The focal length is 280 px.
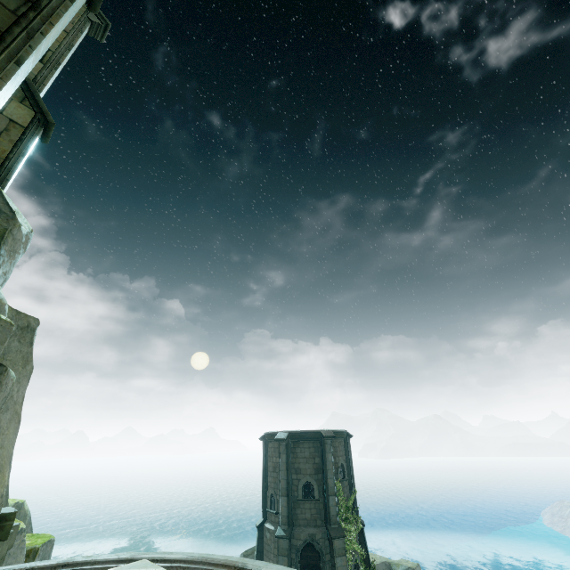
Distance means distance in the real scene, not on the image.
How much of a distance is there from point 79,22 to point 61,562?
15.0 meters

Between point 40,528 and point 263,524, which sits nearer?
point 263,524

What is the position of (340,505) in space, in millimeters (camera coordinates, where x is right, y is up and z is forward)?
(3772, -14937, 19312)

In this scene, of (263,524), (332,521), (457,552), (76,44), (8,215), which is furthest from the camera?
(457,552)

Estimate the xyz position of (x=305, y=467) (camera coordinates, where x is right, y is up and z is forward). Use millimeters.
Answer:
(1415, -12861, 20125)

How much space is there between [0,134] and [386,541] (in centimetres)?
8433

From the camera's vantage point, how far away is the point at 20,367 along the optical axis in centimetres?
706

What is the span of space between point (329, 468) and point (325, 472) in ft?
1.28

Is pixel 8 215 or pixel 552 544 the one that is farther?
pixel 552 544

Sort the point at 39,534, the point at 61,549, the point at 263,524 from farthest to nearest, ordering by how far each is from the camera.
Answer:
the point at 61,549 → the point at 263,524 → the point at 39,534

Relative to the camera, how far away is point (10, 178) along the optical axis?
709 cm

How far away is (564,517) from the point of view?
165ft

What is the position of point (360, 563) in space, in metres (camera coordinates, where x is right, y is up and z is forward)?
(4.98, -18.40, 18.84)

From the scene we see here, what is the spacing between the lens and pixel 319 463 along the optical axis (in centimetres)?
2028

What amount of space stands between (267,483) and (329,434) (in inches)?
248

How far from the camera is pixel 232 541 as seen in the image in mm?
76438

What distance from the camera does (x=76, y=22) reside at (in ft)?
32.7

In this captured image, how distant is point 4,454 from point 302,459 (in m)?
18.1

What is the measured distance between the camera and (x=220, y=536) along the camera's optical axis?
78500mm

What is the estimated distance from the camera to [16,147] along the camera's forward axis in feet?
23.8

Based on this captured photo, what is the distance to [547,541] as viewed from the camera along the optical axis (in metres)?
46.6

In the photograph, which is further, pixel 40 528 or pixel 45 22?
pixel 40 528

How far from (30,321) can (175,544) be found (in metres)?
99.2
